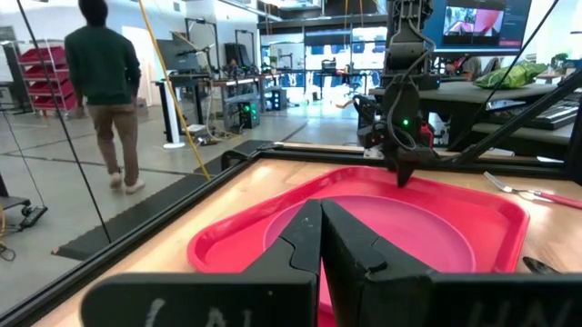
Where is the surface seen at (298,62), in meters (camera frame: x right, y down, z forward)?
(0.088, -1.716, 4.841)

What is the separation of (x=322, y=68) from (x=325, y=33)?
549mm

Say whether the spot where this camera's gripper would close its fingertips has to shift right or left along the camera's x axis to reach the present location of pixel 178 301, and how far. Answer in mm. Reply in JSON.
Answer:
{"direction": "left", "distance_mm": 24}

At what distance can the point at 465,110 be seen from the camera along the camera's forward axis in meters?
0.903

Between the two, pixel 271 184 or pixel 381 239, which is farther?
pixel 271 184

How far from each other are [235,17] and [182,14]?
0.816 metres

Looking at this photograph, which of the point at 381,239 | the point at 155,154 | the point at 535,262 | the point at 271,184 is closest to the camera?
the point at 381,239

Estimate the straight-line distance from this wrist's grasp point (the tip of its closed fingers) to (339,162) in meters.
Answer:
0.657

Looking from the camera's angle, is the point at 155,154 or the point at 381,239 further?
the point at 155,154

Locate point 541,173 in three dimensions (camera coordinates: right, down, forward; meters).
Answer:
(0.550, 0.015, 0.645)

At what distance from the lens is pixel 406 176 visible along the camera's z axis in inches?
22.57

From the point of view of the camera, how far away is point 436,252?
36.4 cm

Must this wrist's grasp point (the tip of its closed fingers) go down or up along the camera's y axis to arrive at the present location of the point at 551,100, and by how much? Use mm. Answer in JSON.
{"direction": "up", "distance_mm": 157}

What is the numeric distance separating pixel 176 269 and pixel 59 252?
193.3 centimetres

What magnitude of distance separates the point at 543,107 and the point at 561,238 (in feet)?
1.088

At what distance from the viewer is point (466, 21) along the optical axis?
1265 mm

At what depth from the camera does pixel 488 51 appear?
4.273ft

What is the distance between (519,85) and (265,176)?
3.369ft

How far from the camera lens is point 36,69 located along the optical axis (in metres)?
4.336

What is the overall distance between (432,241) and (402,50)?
0.331 metres

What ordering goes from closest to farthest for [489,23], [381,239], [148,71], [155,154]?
[381,239]
[489,23]
[155,154]
[148,71]

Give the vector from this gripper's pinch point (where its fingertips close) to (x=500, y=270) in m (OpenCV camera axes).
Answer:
(0.228, 0.101, 0.226)

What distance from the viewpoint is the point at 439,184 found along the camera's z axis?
1.803 feet

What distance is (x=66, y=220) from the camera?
2.159m

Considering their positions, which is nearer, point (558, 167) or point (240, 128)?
point (558, 167)

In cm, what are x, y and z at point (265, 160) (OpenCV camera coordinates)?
(-7.6, -1.6, 79.2)

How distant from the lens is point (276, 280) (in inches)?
1.39
